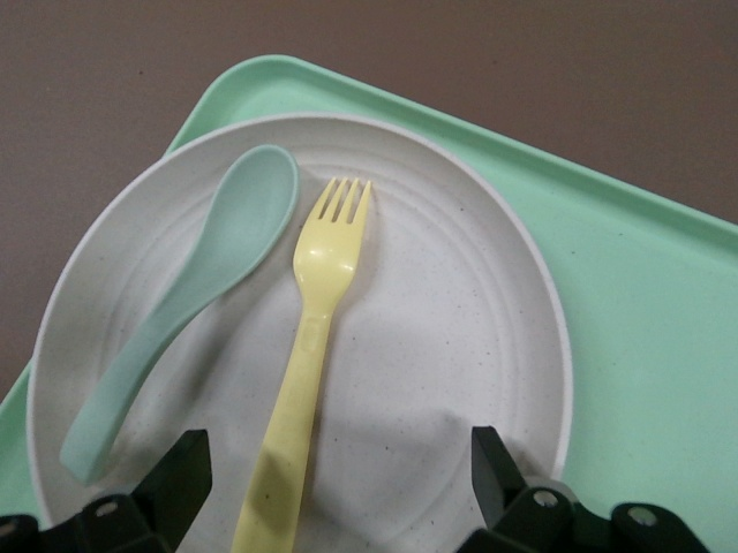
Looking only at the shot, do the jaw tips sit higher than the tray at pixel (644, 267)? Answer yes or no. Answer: no
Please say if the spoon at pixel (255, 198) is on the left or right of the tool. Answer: left
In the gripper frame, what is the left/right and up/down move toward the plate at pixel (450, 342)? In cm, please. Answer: right 4.1 cm, up 3.4 cm
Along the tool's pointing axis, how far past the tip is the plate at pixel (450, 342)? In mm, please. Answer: 10 mm
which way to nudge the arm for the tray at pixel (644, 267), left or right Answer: right
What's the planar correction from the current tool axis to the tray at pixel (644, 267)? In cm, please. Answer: right 11.6 cm, up 6.3 cm
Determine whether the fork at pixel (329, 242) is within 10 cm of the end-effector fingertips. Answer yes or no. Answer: yes
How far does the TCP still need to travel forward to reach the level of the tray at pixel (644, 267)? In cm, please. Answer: 1.3 cm
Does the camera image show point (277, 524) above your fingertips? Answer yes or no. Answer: no
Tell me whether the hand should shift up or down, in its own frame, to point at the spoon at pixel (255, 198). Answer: up
